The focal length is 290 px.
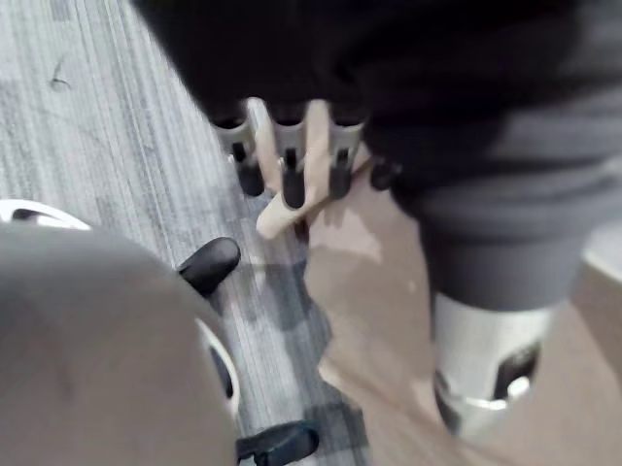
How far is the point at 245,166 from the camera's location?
16.0 centimetres

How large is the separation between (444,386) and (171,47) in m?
0.122

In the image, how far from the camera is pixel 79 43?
0.527m

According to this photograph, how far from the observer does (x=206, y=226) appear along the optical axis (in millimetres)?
580

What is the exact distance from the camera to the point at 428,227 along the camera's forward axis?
7.8 cm

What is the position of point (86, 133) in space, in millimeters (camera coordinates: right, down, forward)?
(-414, -191, 521)

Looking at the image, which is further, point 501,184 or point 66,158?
point 66,158

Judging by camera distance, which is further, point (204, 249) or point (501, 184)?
point (204, 249)

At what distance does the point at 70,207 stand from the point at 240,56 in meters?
0.604

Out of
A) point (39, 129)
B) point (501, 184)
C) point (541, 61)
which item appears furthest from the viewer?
point (39, 129)

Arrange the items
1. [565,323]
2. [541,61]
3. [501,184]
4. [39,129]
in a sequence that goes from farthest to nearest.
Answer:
[39,129]
[565,323]
[501,184]
[541,61]

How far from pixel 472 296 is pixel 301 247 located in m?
0.584

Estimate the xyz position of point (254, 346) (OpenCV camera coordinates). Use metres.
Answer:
(-0.133, 0.212, 0.597)

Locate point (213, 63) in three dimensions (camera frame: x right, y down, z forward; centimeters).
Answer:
(-2.4, -4.0, 6.7)

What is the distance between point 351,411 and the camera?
662mm

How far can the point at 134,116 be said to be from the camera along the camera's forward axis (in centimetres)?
54.9

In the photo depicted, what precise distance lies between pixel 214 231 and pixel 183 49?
0.548 meters

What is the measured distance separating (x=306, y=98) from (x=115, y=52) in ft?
2.220

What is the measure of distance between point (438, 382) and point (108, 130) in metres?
0.654

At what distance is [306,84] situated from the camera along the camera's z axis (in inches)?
2.84

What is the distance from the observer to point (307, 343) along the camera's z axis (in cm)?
64.1

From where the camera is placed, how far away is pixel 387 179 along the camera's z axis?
112mm

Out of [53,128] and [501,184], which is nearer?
[501,184]
